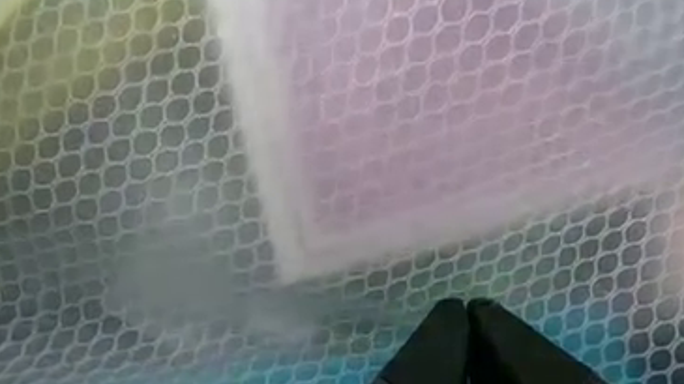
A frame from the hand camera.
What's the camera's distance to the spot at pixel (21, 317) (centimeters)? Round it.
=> 13 cm
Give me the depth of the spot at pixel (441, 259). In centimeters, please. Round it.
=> 12 cm
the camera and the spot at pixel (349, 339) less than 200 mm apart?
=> yes
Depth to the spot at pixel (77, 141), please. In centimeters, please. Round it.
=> 12 cm
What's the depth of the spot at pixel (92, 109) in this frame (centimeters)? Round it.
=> 12 cm
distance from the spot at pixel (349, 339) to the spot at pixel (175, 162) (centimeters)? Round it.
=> 5 cm
